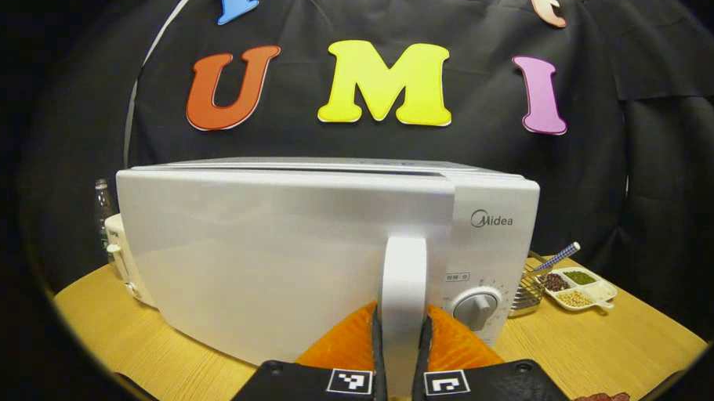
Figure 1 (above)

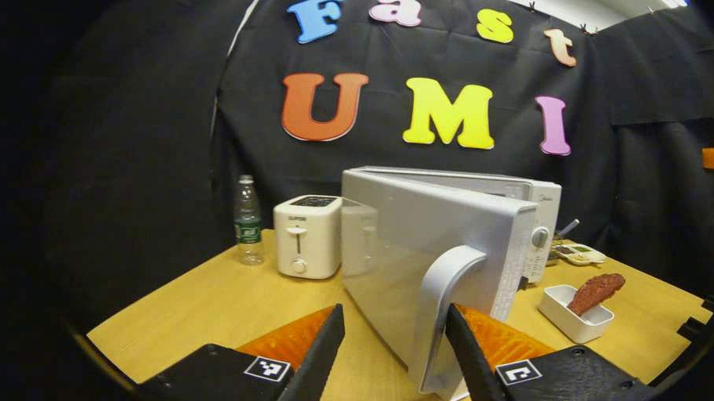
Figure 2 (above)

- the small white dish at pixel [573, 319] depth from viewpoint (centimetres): 22.0
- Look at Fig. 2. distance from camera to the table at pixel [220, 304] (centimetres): 34.4
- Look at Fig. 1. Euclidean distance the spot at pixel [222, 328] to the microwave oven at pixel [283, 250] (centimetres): 13.8
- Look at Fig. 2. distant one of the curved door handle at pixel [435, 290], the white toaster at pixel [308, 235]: white toaster
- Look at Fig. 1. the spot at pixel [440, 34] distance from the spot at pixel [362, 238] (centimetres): 72.9
